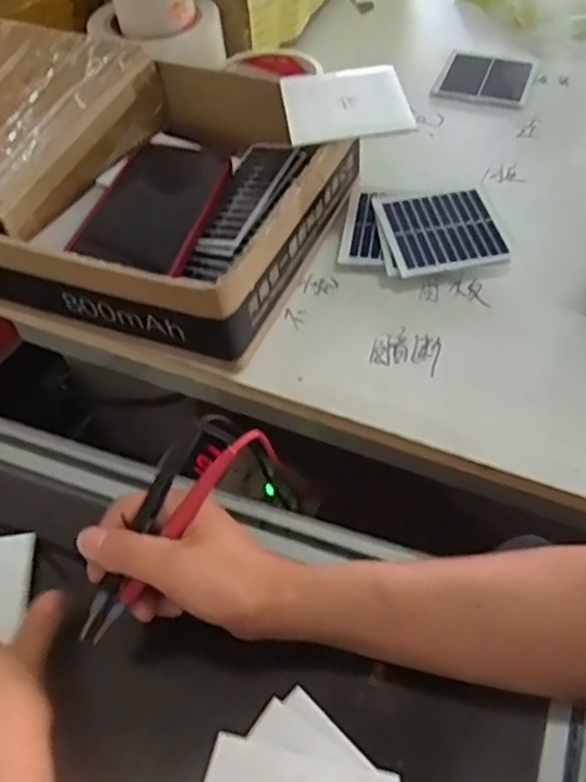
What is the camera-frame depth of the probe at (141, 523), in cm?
37.9
